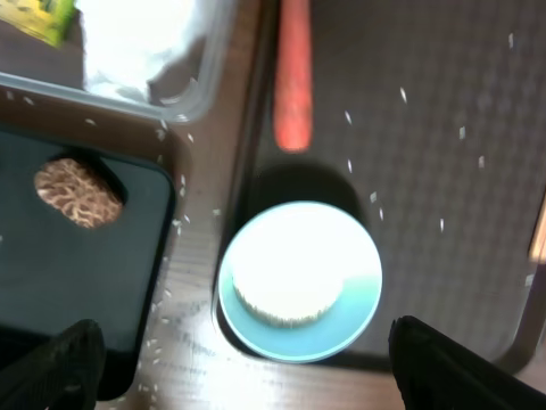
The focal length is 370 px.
[request] If this image were displayed mirrored, would the part of the brown tray near 480,60 show up on the left or right half?
A) left B) right
[reply] A) left
[request] Suppose a toy car drives from the brown tray near 480,60 straight to the photo's left side. Does it have to cross the middle of the photo?
A) no B) yes
[reply] B) yes
